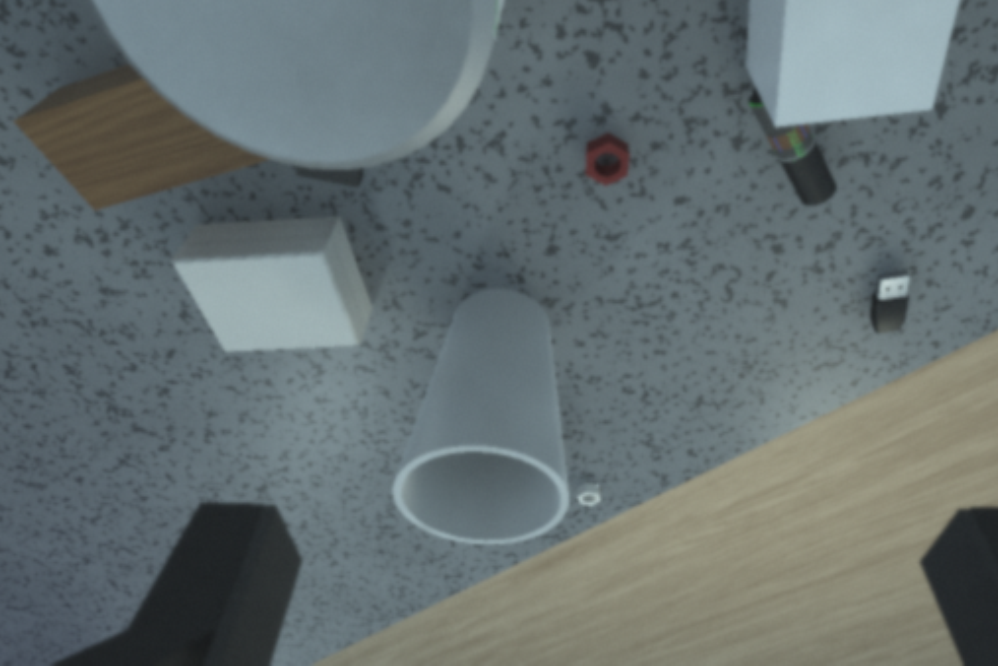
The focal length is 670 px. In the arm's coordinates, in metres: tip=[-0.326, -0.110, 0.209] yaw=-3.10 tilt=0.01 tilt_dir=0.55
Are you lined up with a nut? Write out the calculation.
Nut: pixel (613, 170)
Where the gripper would land: (593, 86)
Gap right in the picture ~ 0.009 m
Gap up in the picture ~ -0.030 m
Picture right, in the arm's axes = (cos(yaw), sin(yaw)) = (cos(-3.10), sin(-3.10)) = (-0.999, -0.042)
Picture up, in the arm's axes = (-sin(yaw), cos(yaw)) = (0.042, -0.999)
Move = gap right * picture right + gap up * picture up = 0.009 * (-0.999, -0.042) + (-0.030) * (0.042, -0.999) = (-0.010, 0.030) m
Target = tip + move = (-0.326, -0.110) + (-0.010, 0.030) = (-0.336, -0.080) m
Distance to move = sqrt((-0.010)**2 + 0.030**2) = 0.032 m
Lined up (within 0.02 m)? 0.032 >= 0.02, so no
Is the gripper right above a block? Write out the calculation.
Block: pixel (849, 34)
Where the gripper would land: (593, 86)
Gap right in the picture ~ 0.068 m
Gap up in the picture ~ 0.036 m
Picture right, in the arm's axes = (cos(yaw), sin(yaw)) = (cos(-3.10), sin(-3.10)) = (-0.999, -0.042)
Picture up, in the arm's axes = (-sin(yaw), cos(yaw)) = (0.042, -0.999)
Move = gap right * picture right + gap up * picture up = 0.068 * (-0.999, -0.042) + 0.036 * (0.042, -0.999) = (-0.066, -0.039) m
Target = tip + move = (-0.326, -0.110) + (-0.066, -0.039) = (-0.392, -0.149) m
Distance to move = sqrt((-0.066)**2 + (-0.039)**2) = 0.077 m
Lined up (within 0.02 m)? 0.077 >= 0.02, so no
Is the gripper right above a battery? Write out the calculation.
Battery: pixel (798, 156)
Where the gripper would land: (593, 86)
Gap right in the picture ~ 0.074 m
Gap up in the picture ~ -0.018 m
Picture right, in the arm's axes = (cos(yaw), sin(yaw)) = (cos(-3.10), sin(-3.10)) = (-0.999, -0.042)
Picture up, in the arm's axes = (-sin(yaw), cos(yaw)) = (0.042, -0.999)
Move = gap right * picture right + gap up * picture up = 0.074 * (-0.999, -0.042) + (-0.018) * (0.042, -0.999) = (-0.075, 0.015) m
Target = tip + move = (-0.326, -0.110) + (-0.075, 0.015) = (-0.401, -0.095) m
Distance to move = sqrt((-0.075)**2 + 0.015**2) = 0.076 m
Lined up (within 0.02 m)? 0.076 >= 0.02, so no
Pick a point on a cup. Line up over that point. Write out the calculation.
Cup: pixel (491, 412)
Where the gripper would land: (593, 86)
Gap right in the picture ~ -0.035 m
Gap up in the picture ~ -0.088 m
Picture right, in the arm's axes = (cos(yaw), sin(yaw)) = (cos(-3.10), sin(-3.10)) = (-0.999, -0.042)
Picture up, in the arm's axes = (-sin(yaw), cos(yaw)) = (0.042, -0.999)
Move = gap right * picture right + gap up * picture up = -0.035 * (-0.999, -0.042) + (-0.088) * (0.042, -0.999) = (0.031, 0.089) m
Target = tip + move = (-0.326, -0.110) + (0.031, 0.089) = (-0.295, -0.021) m
Distance to move = sqrt(0.031**2 + 0.089**2) = 0.094 m
Lined up already (within 0.02 m)? 0.094 >= 0.02, so no
